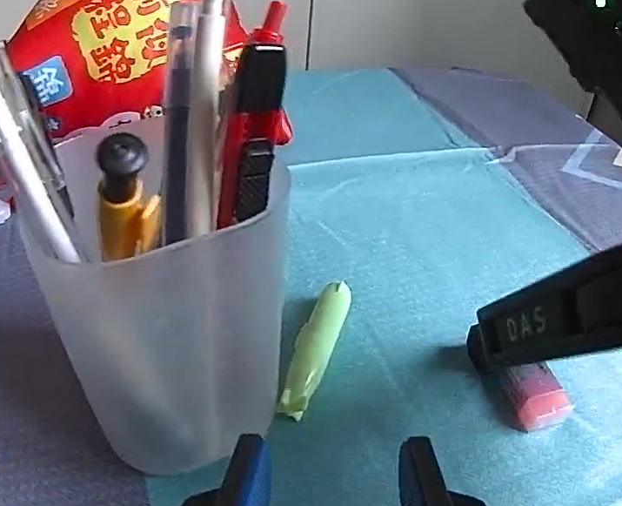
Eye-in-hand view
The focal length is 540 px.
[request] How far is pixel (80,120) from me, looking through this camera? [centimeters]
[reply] It's roughly 27.8 centimetres from the lens.
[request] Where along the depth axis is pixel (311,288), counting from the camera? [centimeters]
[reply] Close to 24.3 centimetres.
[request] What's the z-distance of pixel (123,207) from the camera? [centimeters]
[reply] Looks like 10.6 centimetres.
